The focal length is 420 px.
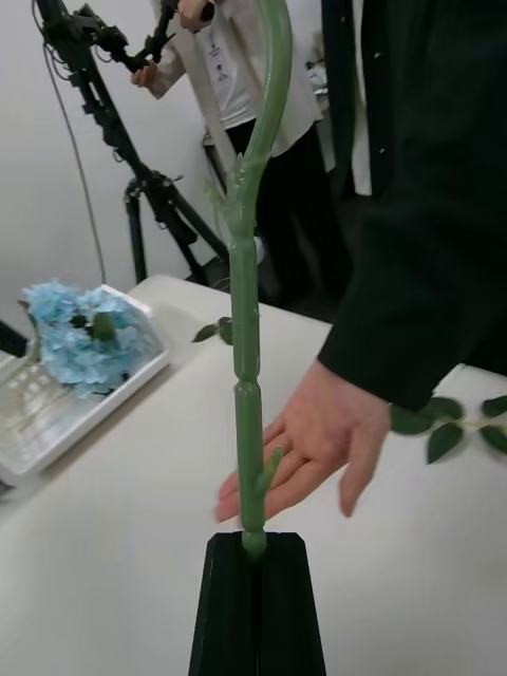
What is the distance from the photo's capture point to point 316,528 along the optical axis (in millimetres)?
459

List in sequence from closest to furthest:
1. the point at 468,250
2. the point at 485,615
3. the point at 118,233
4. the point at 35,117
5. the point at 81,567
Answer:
the point at 468,250 < the point at 485,615 < the point at 81,567 < the point at 35,117 < the point at 118,233

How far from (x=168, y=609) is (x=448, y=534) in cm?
30.9

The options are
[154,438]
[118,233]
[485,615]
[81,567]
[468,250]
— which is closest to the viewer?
[468,250]

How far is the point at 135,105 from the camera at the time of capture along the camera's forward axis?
215.3 cm

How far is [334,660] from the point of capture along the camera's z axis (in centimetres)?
36.5

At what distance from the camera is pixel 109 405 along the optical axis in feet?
2.396

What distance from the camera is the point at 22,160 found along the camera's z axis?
1.817 m

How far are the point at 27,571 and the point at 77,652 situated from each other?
0.161 metres

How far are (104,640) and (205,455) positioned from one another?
0.795 ft

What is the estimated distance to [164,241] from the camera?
248.9 cm

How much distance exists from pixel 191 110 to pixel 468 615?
2600 mm

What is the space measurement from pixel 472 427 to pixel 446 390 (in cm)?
6.4

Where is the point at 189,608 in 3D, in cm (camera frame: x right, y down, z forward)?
(-6.4, 29.3, 44.7)

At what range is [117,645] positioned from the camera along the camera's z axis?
1.468ft

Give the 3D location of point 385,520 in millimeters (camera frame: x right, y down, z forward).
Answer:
(145, 192, 437)

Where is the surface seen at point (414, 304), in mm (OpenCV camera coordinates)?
(110, -23, 274)

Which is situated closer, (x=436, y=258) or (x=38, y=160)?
(x=436, y=258)

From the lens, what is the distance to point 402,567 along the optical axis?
0.398 meters

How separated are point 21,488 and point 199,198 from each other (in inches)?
86.72

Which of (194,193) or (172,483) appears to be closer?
(172,483)

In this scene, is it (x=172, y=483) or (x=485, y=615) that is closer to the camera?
(x=485, y=615)

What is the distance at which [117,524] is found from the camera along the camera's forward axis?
570 millimetres
